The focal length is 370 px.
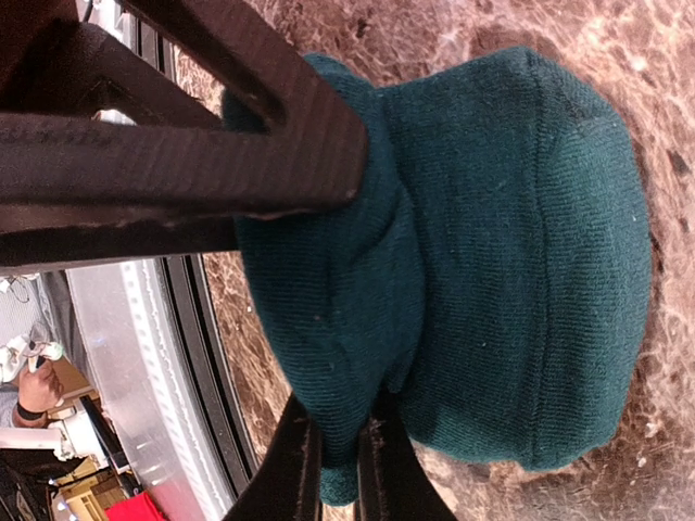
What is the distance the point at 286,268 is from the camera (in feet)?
0.199

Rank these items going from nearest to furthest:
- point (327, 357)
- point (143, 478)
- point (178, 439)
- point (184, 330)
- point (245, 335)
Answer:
point (327, 357), point (245, 335), point (184, 330), point (178, 439), point (143, 478)

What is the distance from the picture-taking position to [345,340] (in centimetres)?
6.2

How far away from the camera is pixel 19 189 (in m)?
0.029

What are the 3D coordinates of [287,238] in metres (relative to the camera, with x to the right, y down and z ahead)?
(-0.008, -0.004, 0.060)

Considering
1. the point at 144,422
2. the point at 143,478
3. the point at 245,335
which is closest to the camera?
the point at 245,335

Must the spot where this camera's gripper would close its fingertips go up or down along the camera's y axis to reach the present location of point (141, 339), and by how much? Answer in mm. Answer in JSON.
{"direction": "down", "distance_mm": 23}

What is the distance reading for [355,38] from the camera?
0.259 ft

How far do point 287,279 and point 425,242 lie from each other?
1.13 inches

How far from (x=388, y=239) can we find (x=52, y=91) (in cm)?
8.3

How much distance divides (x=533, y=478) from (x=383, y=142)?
0.267 ft

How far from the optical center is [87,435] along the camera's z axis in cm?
67.9

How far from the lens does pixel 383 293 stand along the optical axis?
0.214 ft

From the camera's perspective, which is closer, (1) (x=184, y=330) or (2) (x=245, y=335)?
(2) (x=245, y=335)

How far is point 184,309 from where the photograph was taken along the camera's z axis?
0.172 m

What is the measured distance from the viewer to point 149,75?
0.073 m

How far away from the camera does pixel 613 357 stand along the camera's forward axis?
5.0 centimetres

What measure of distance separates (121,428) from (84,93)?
1.713 feet

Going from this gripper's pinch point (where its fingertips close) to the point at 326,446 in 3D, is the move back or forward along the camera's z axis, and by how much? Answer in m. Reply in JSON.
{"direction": "back", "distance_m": 0.017}

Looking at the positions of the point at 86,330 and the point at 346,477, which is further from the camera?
the point at 86,330

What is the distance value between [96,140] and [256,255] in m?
0.034

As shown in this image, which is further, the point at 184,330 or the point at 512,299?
the point at 184,330

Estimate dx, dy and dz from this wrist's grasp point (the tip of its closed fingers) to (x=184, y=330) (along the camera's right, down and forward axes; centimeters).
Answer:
(-8.0, 0.6, 9.8)

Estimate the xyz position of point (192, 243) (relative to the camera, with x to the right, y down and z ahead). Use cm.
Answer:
(-2.9, -0.4, 7.2)

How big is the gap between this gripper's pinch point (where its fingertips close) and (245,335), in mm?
67

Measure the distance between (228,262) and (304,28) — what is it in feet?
0.280

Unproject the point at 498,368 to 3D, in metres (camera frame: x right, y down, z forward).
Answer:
(0.031, 0.020, 0.065)
